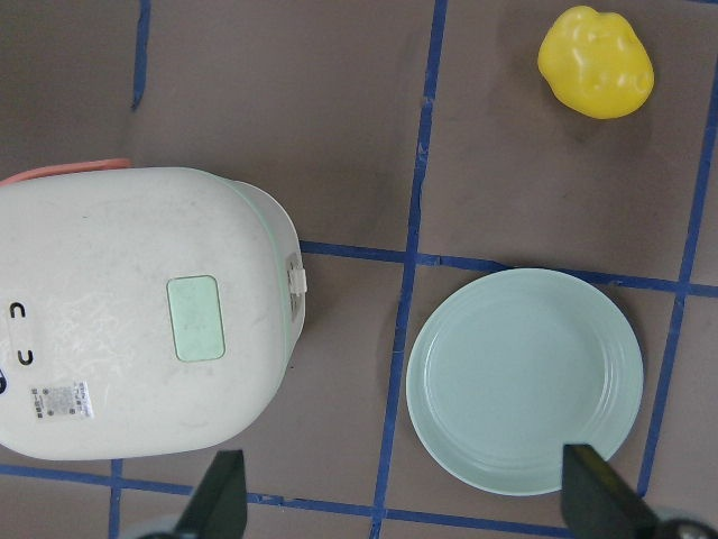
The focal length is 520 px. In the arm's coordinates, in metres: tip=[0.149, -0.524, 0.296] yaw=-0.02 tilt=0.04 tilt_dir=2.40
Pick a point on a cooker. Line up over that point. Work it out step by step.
Cooker: at (135, 313)
Where the gripper would land: (385, 311)
Gap right in the picture ≈ -0.133 m
Gap up in the picture ≈ 0.029 m
Picture right, in the arm's axes = (cos(yaw), sin(yaw)) = (cos(-0.02), sin(-0.02)) = (1.000, -0.020)
Picture up, in the arm's axes = (-sin(yaw), cos(yaw)) = (0.020, 1.000)
Move = gap right × picture right + gap up × picture up = -0.133 × (1.000, -0.020) + 0.029 × (0.020, 1.000) = (-0.132, 0.032) m
Goal = tip + move = (0.149, -0.524) + (-0.132, 0.032) = (0.017, -0.492) m
Distance to move = √((-0.132)² + 0.032²) = 0.136 m
Lined up to begin with (within 0.02 m)? 0.136 ≥ 0.02, so no
